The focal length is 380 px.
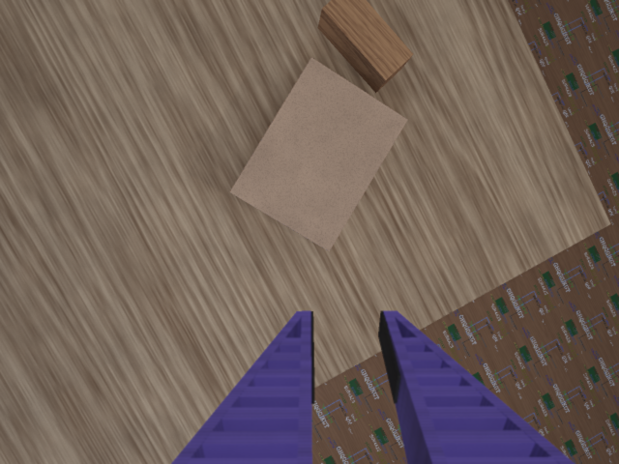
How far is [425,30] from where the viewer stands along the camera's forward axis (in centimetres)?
41.0

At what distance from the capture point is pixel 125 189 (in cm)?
38.7

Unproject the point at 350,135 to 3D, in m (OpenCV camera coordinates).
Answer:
(0.040, -0.094, 0.371)

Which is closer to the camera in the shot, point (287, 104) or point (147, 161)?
point (287, 104)

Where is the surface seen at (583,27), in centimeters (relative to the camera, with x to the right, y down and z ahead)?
(96.0, -71.6, 133.0)

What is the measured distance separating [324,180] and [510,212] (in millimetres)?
218

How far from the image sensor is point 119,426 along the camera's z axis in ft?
1.287

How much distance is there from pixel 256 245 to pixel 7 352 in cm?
27.0

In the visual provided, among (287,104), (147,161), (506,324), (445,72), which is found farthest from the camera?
(506,324)

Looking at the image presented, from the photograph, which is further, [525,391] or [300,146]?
[525,391]

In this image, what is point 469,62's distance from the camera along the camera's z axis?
415mm

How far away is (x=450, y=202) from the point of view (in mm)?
417

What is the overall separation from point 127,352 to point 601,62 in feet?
5.586

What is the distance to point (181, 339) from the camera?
0.396 meters

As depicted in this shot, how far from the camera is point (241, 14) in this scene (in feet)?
1.288

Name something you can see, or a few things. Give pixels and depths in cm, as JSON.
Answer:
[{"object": "box", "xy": [319, 155], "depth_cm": 36.8}, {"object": "block", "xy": [364, 41], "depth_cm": 36.8}]

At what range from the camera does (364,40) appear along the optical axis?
0.368 meters

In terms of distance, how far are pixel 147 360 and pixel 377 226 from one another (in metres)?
0.279
